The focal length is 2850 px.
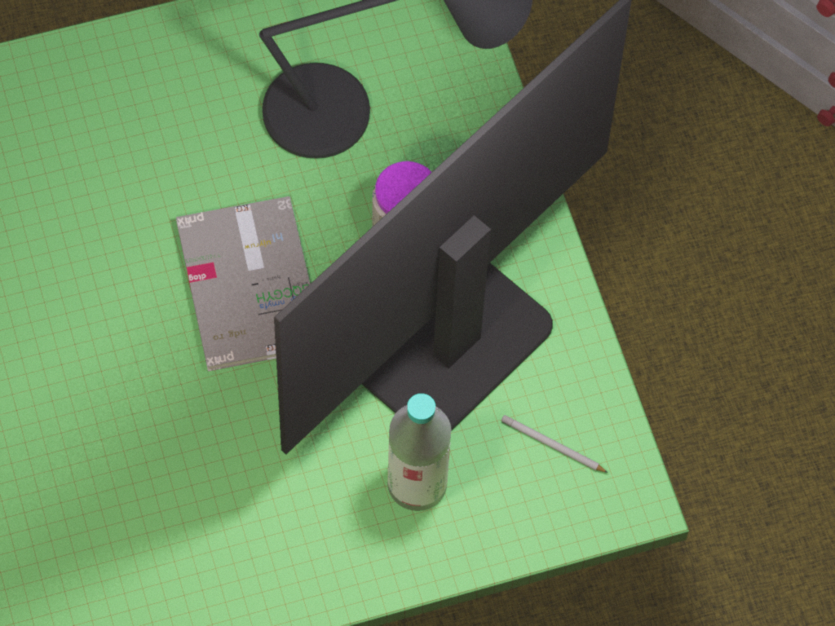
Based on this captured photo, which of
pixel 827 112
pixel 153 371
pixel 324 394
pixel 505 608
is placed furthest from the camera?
pixel 827 112

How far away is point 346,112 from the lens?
3.48m

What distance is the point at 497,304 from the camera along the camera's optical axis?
337.0 centimetres

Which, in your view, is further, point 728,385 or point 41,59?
point 728,385

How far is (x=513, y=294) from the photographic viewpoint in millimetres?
3377

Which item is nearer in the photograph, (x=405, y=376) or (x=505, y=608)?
(x=405, y=376)

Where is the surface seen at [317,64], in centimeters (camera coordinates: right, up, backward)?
(-12.3, 30.5, -350.4)

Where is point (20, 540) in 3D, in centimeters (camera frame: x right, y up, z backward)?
(-45.0, -25.9, -323.4)

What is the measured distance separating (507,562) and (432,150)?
0.55 m

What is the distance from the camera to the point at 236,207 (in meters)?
3.42

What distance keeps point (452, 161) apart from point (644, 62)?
1449mm

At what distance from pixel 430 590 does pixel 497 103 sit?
2.115ft

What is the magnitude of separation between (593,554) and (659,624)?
73.2 centimetres

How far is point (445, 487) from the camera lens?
10.681ft

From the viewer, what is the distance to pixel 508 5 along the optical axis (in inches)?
130.17

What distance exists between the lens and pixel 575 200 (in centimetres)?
424.1

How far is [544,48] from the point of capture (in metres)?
4.36

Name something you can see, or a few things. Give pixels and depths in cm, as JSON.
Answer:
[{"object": "bottle", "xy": [418, 454], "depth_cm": 312.5}, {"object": "book", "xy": [242, 277], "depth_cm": 337.6}]
